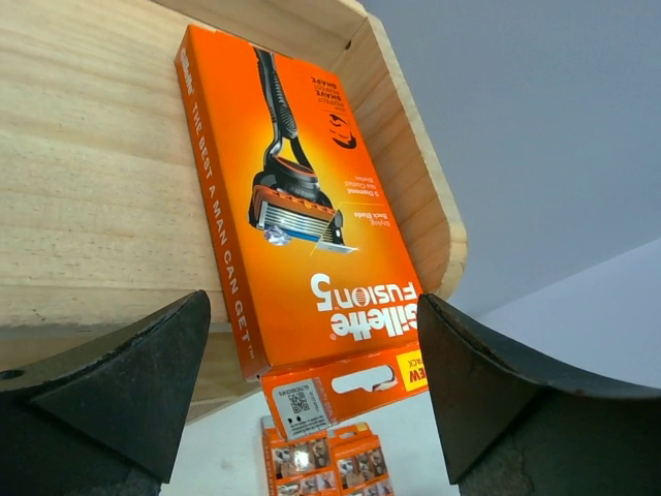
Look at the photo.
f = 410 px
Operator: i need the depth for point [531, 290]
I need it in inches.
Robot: Its depth is about 36.0in.
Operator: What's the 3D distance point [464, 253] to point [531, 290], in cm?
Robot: approx 80.7cm
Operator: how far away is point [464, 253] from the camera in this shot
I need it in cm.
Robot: Maybe 21.3cm.
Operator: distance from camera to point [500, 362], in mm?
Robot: Estimated at 84mm.
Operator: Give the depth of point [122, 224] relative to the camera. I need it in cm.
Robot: Depth: 16.3cm.
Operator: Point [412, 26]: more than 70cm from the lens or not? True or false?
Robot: false
